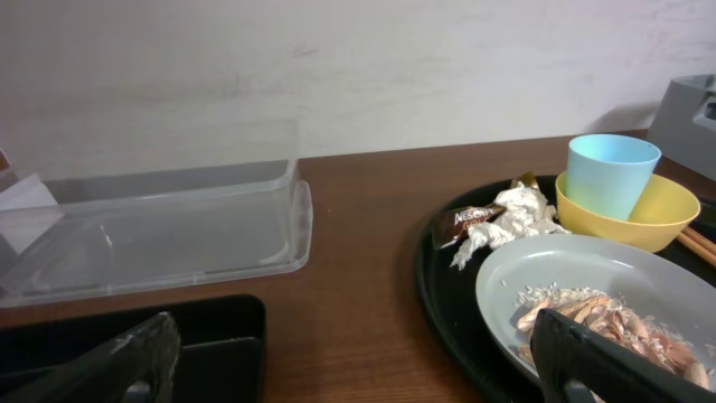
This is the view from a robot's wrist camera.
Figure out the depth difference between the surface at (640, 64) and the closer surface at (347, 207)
9.9 centimeters.
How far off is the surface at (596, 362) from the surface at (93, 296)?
42.7 centimeters.
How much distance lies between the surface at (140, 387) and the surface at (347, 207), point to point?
40.1 centimeters.
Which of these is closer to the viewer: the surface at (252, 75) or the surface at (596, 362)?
The surface at (596, 362).
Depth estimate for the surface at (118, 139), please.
59.3 centimeters.
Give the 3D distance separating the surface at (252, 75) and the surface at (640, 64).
61.8 centimeters.
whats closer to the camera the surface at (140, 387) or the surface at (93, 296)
The surface at (140, 387).
